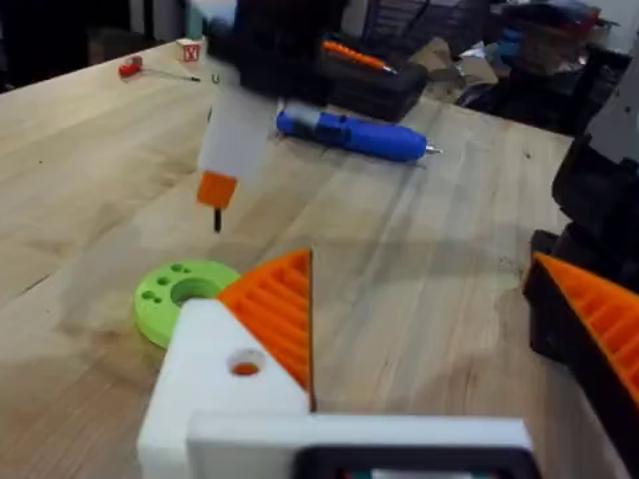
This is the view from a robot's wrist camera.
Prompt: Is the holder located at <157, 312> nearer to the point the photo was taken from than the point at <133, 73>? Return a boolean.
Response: True

